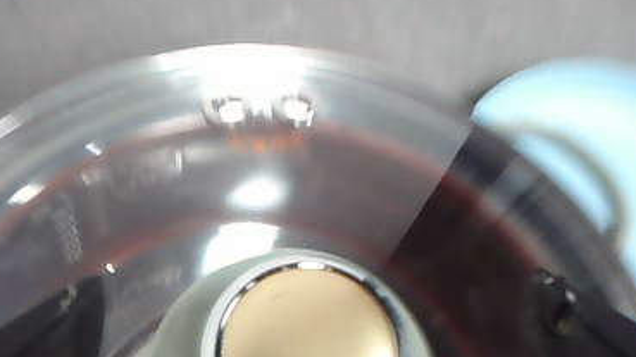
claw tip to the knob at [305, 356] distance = 5 cm.
